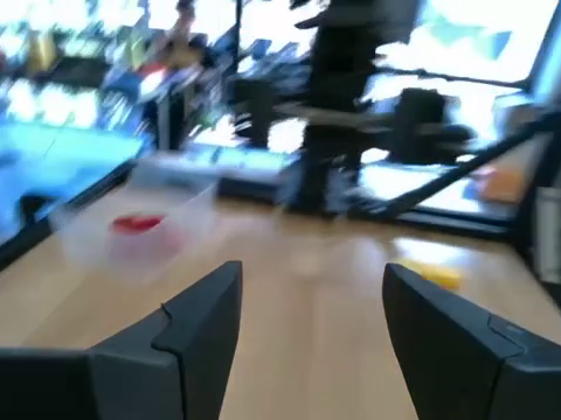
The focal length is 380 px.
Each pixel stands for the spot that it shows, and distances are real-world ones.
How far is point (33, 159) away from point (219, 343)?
3.607 metres

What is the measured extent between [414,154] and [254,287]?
0.854 ft

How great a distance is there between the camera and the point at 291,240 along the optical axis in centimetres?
60.0

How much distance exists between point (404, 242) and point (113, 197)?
48.5 centimetres

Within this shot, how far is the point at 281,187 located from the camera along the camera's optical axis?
727mm

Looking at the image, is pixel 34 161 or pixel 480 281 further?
pixel 34 161

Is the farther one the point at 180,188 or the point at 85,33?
the point at 85,33

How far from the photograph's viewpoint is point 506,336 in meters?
0.064

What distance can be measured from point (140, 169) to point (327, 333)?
0.413 m

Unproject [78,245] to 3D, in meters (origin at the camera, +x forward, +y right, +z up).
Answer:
(0.460, -0.249, -0.044)

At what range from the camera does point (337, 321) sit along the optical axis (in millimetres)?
449

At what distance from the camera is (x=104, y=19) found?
3.008m

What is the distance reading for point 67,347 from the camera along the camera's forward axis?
36.7cm

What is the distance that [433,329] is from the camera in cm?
7.6

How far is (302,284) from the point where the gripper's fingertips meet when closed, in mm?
405

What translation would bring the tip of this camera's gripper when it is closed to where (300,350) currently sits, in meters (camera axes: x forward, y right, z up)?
(0.292, 0.013, -0.131)

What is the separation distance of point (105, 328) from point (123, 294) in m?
0.056

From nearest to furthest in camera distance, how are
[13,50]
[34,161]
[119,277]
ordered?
[119,277]
[13,50]
[34,161]

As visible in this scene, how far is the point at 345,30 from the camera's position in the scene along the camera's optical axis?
377 mm

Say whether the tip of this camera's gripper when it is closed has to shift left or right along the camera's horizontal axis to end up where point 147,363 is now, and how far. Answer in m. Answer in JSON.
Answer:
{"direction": "left", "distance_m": 0.026}

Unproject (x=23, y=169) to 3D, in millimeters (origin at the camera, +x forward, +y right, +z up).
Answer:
(2831, -1960, 307)

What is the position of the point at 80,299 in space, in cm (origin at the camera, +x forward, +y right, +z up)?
(42.9, -23.2, -10.3)

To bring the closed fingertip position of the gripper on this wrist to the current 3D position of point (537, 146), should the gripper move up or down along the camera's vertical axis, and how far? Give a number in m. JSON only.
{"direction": "up", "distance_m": 0.121}

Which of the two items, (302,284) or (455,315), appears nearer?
(455,315)

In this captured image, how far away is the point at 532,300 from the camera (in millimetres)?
529

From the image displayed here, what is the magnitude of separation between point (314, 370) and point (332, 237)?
0.913 feet

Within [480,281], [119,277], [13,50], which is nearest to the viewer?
[119,277]
